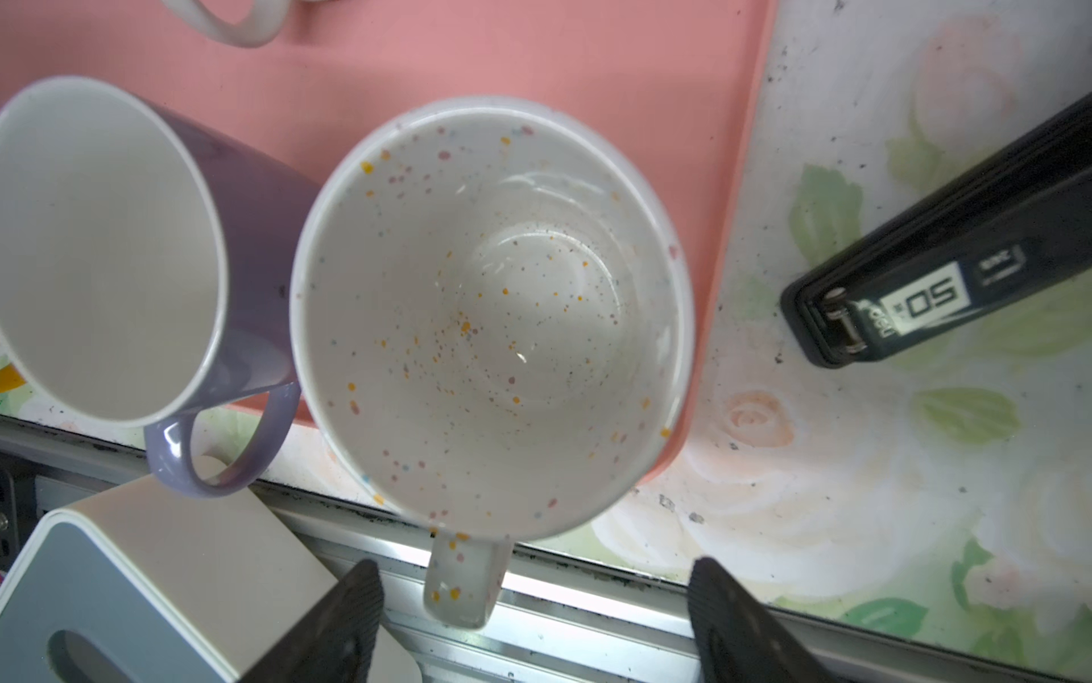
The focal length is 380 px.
**Question:** Where along the depth axis is the speckled cup, counting from the camera?
a) 16.5 cm
b) 7.7 cm
c) 3.6 cm
d) 1.7 cm
**Answer:** a

**Question:** Compared to 3.9 cm, is the speckled cup wider?
a) No
b) Yes
**Answer:** b

**Question:** Estimate the camera's range to the tray.
a) 7.3 cm
b) 15.9 cm
**Answer:** b

